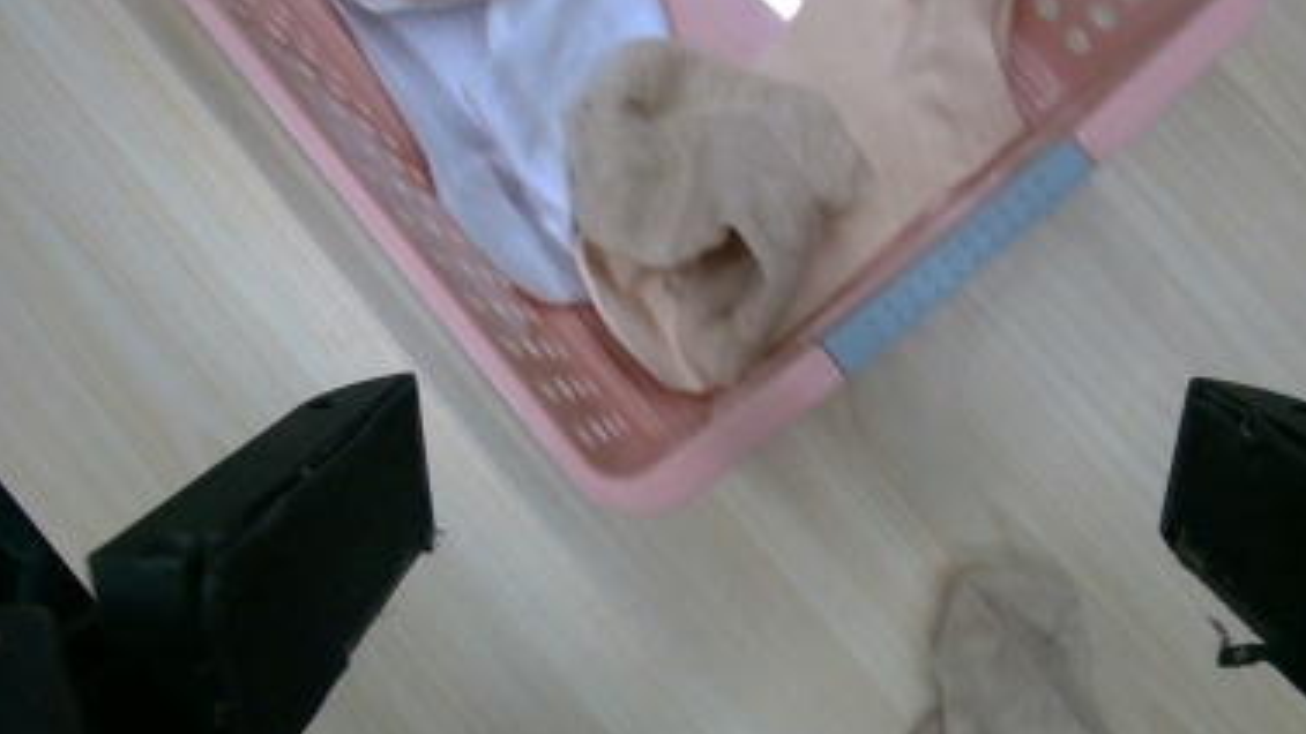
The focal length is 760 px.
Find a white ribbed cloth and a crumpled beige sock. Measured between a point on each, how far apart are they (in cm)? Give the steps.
White ribbed cloth: at (517, 95), depth ≈ 23.3 cm
Crumpled beige sock: at (701, 202), depth ≈ 22.0 cm
Gap across the image ≈ 6.8 cm
Depth gap = 23.3 - 22.0 = 1.3 cm
Straight-line distance = √(gap across the image² + depth gap²) = √(6.8² + 1.3²) = 6.9 cm
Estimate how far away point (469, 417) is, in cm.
26.2
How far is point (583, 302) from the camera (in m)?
0.260
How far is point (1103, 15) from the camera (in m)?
0.228
